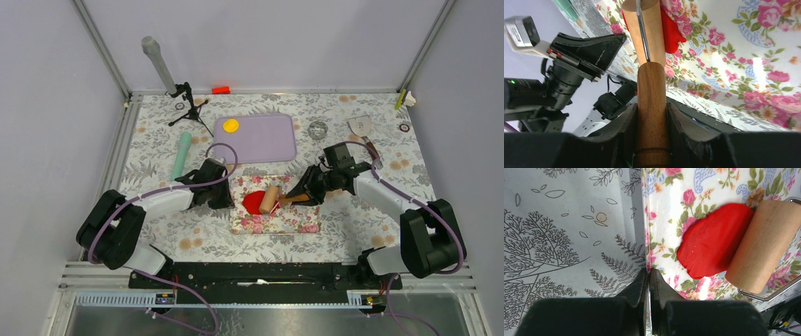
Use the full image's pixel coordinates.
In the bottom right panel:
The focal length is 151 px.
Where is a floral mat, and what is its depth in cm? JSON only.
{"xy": [721, 185], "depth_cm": 13.8}
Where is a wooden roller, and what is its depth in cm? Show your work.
Location: (765, 243)
Endpoints: (743, 289), (785, 201)
Size in pixels = √((785 - 743)² + (289 - 201)²) = 98 px
Physical size ≈ 9.6 cm
Distance = focal length · physical size / size in pixels = 151 · 9.6 / 98 = 14.8 cm
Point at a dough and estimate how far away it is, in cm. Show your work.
Location: (711, 245)
Endpoints: (692, 278), (729, 203)
Size in pixels = √((729 - 692)² + (278 - 203)²) = 84 px
Physical size ≈ 9.0 cm
Distance = focal length · physical size / size in pixels = 151 · 9.0 / 84 = 16.2 cm
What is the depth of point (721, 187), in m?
0.139
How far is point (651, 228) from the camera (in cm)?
13.1
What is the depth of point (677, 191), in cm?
12.5
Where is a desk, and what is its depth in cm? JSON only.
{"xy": [574, 238], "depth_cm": 11.4}
